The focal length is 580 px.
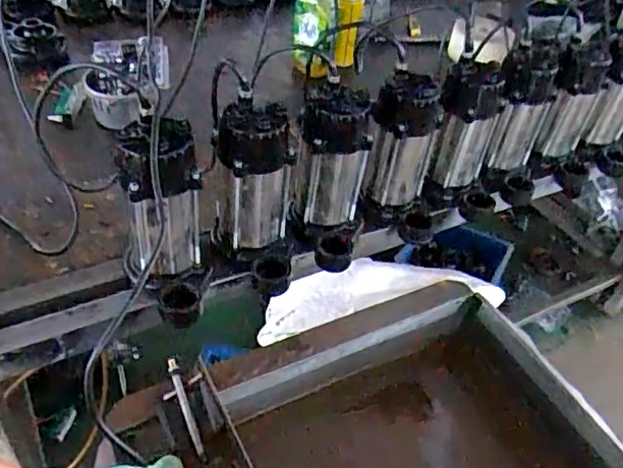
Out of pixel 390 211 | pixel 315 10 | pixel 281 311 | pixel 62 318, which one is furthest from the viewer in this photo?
pixel 281 311

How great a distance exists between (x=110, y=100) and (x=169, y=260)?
41.3cm

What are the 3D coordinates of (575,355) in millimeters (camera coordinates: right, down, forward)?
(856, 394, 1865)

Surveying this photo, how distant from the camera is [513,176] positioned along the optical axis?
1011 mm

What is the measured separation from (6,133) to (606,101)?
105.1cm

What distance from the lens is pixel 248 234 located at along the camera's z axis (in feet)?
2.62

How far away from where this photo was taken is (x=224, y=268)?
32.68 inches

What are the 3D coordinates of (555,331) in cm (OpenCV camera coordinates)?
(78.5, 31.3, 185.3)

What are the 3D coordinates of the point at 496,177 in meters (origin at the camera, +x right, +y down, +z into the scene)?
(0.329, -0.101, 1.025)

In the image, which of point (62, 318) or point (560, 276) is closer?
point (62, 318)

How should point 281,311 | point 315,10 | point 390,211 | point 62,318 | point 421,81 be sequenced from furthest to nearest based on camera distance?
1. point 281,311
2. point 315,10
3. point 390,211
4. point 421,81
5. point 62,318

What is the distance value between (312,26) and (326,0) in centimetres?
6.4

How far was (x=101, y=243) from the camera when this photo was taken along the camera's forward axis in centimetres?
83.0

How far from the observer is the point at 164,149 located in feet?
2.15

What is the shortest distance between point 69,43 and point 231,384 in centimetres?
84.8

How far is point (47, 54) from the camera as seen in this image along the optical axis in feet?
3.85

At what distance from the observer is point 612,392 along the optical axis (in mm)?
1808

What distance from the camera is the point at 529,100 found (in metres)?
0.95

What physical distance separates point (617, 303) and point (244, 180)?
1.62 metres

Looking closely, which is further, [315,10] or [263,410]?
[315,10]

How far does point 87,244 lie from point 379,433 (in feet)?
1.70

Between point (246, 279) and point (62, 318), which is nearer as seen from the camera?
point (62, 318)

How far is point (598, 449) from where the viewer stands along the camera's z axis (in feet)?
2.40
